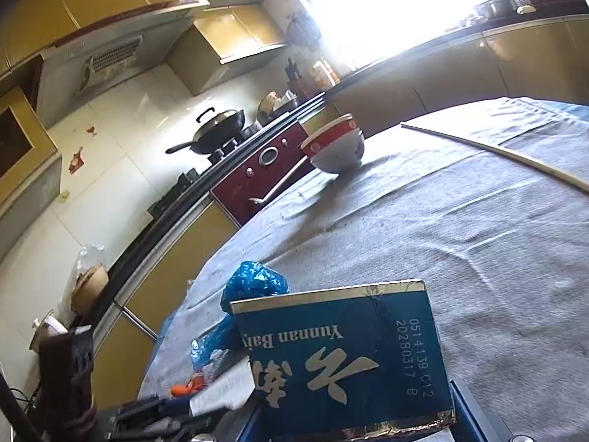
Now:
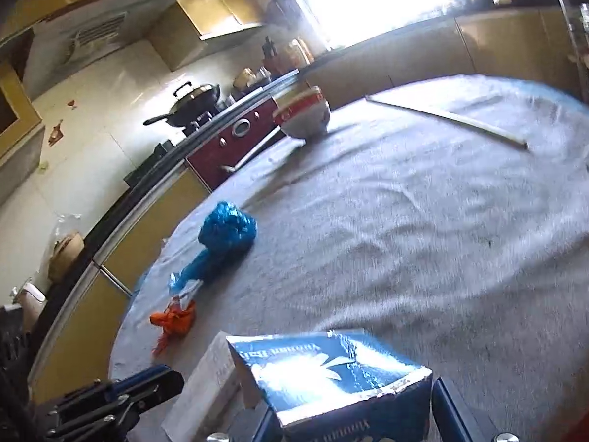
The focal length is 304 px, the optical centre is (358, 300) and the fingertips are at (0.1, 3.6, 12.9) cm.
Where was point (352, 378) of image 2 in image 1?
out of view
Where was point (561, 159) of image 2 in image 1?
out of view
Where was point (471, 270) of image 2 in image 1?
[565, 395]
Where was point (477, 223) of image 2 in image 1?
[567, 317]
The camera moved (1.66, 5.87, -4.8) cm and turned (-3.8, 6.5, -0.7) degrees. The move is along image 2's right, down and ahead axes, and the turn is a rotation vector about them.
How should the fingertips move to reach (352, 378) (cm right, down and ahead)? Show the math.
Match in image 1: out of view, so can't triangulate
Estimated depth ≈ 11.0 cm
Right of the camera = (x - centre x) · depth / focal length = (352 - 358) · 11.0 / 304 = -0.2 cm
Down from the camera = (y - centre y) · depth / focal length = (378 - 300) · 11.0 / 304 = 2.8 cm
Offset = (right, down, depth) - fingertips = (-0.2, 2.8, 11.0) - (0.1, 3.6, 12.9) = (-0.3, -0.8, -1.9) cm
Between the fingers? maybe
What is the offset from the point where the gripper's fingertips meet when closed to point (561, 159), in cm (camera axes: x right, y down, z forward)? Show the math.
Match in image 1: out of view, so can't triangulate
Estimated depth ≈ 20.5 cm
Right of the camera ≈ 18.1 cm
Down from the camera ≈ -12.7 cm
Offset = (right, down, depth) - fingertips = (18.1, -12.7, 20.5) - (0.1, 3.6, 12.9) = (18.0, -16.3, 7.6) cm
Between the fingers? no
